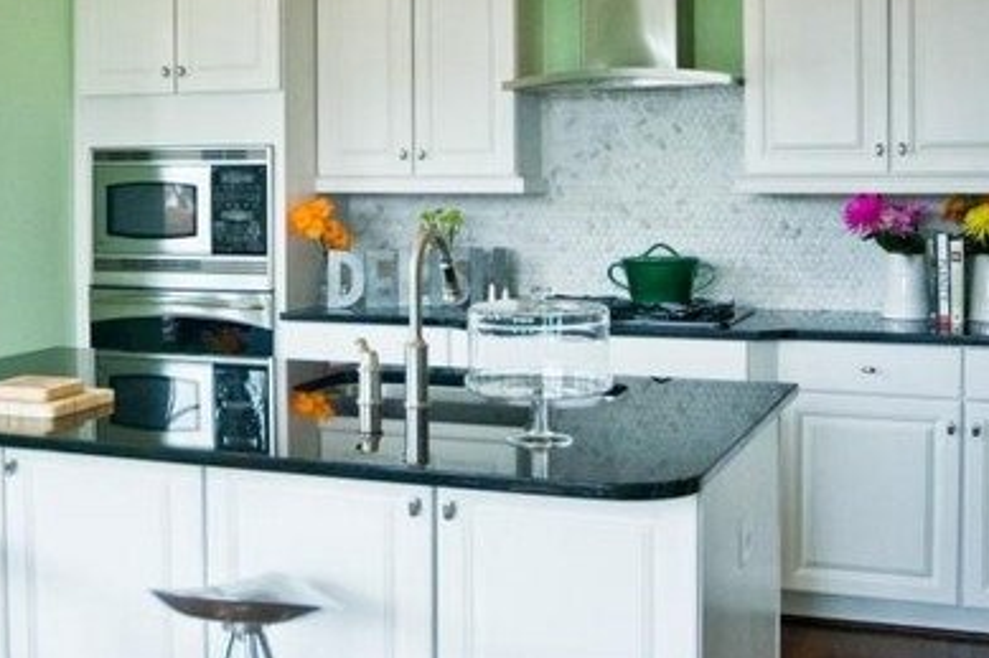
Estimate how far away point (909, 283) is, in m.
4.918
